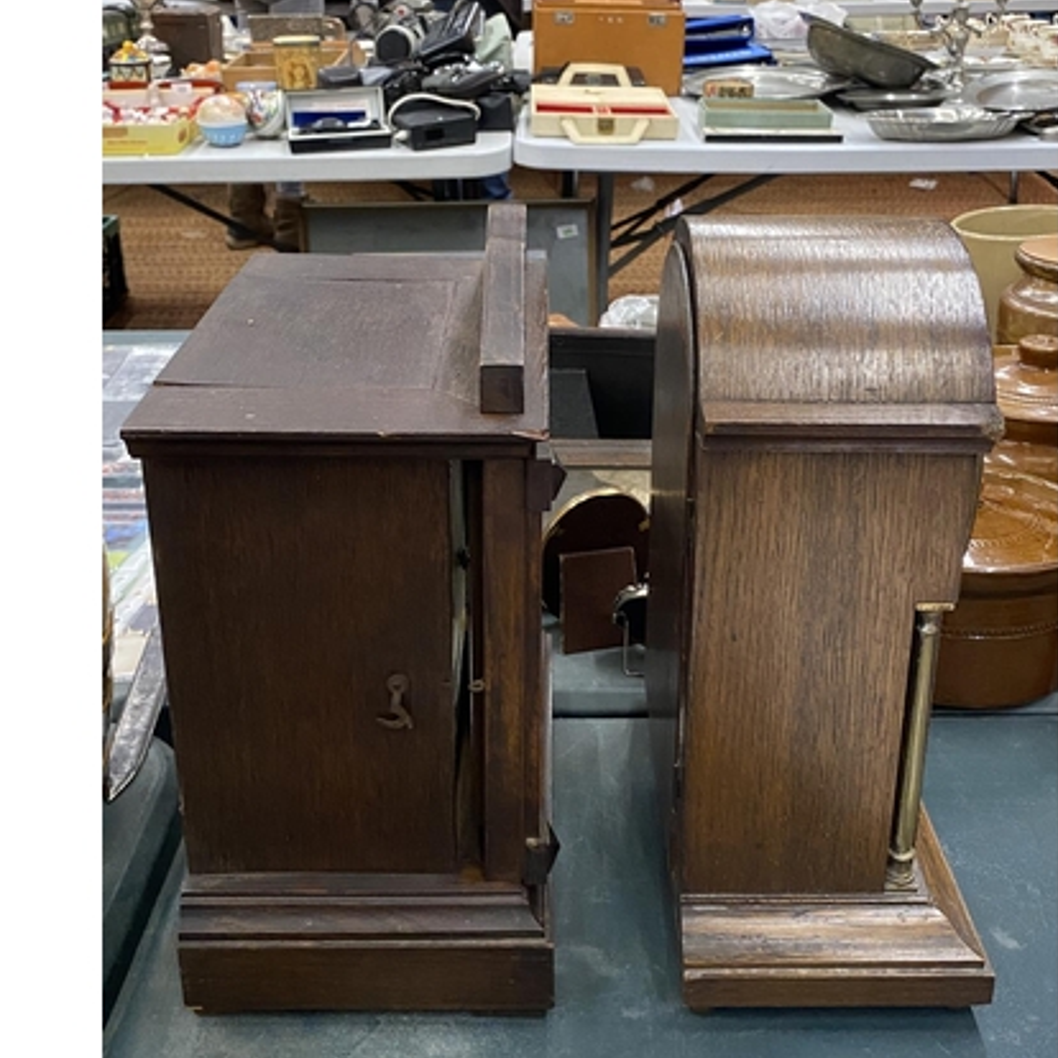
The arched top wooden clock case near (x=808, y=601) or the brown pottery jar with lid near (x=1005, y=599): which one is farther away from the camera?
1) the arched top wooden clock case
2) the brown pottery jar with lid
2
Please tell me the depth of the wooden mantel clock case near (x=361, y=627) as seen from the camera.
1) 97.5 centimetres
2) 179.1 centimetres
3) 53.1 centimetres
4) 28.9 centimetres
1
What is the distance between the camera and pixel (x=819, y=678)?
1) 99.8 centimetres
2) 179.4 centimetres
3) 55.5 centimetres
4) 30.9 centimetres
1
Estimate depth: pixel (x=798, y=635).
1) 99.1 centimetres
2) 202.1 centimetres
1
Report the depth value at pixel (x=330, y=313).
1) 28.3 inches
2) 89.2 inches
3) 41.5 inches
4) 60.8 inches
3
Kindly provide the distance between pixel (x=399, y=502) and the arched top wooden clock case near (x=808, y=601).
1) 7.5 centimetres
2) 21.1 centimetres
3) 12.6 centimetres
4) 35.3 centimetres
2
